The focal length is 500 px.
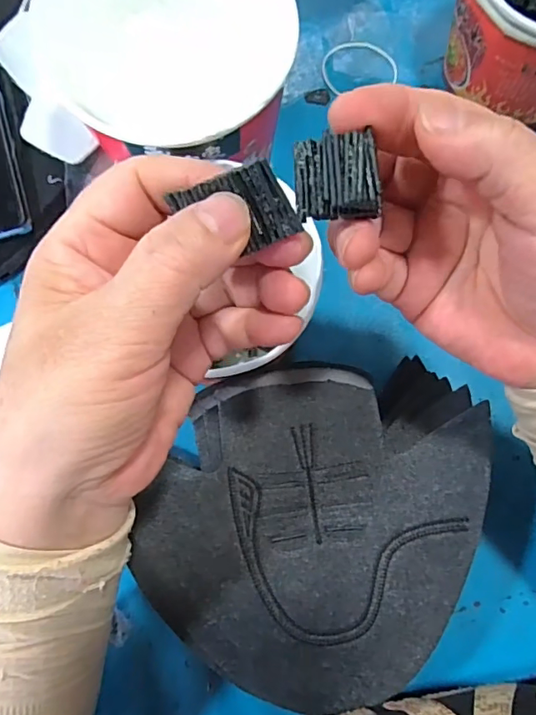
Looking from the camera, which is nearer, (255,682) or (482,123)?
(482,123)

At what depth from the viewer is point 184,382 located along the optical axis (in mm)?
202

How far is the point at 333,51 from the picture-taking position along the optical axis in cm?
39.5

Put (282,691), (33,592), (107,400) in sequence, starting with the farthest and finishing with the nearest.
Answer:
(282,691) > (33,592) > (107,400)

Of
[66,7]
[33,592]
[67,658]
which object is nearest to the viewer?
[33,592]

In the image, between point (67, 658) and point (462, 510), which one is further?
point (462, 510)

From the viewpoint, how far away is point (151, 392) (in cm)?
15.7

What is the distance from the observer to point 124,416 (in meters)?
0.154

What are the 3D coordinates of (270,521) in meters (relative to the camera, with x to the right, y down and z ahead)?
(0.001, 0.087, 0.256)

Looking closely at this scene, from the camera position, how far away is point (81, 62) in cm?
30.3

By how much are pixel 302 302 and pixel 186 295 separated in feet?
0.147

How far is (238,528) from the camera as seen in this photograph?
0.255m

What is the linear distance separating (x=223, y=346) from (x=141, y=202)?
0.195 ft

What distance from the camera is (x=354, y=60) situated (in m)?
0.396

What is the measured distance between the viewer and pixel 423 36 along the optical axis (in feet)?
1.306

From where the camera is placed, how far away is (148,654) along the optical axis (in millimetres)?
297

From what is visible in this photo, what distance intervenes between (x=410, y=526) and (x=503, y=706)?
0.087 meters

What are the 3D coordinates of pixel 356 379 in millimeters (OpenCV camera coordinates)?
(49, 13, 275)

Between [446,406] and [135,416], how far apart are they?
177mm

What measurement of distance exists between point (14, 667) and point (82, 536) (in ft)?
0.206

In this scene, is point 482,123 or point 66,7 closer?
point 482,123

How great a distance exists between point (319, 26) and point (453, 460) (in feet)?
1.096

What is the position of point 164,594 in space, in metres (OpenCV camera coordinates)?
(-0.052, 0.120, 0.248)
